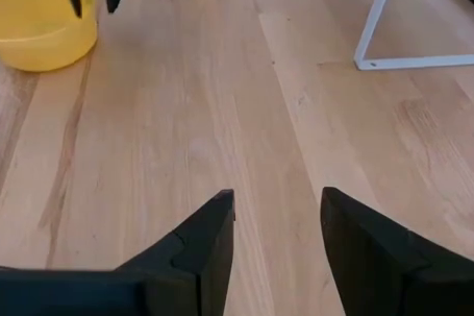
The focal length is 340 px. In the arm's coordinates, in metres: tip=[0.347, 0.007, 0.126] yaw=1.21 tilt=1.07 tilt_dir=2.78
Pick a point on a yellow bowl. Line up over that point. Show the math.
Yellow bowl: pixel (19, 16)
Spot straight below the gripper: (258, 311)
Error right in the picture ≈ -0.254 m
Error up in the picture ≈ 0.283 m
Picture right, in the arm's axes = (cos(yaw), sin(yaw)) = (cos(1.21), sin(1.21)) = (0.353, 0.936)
Picture up, in the arm's axes = (-sin(yaw), cos(yaw)) = (-0.936, 0.353)
Move = error right × picture right + error up × picture up = -0.254 × (0.353, 0.936) + 0.283 × (-0.936, 0.353) = (-0.355, -0.138) m
Target = tip + move = (0.347, 0.007) + (-0.355, -0.138) = (-0.008, -0.131) m
Distance to move = √((-0.355)² + (-0.138)²) = 0.381 m
Lined up before moving (within 0.02 m)? 0.381 ≥ 0.02, so no
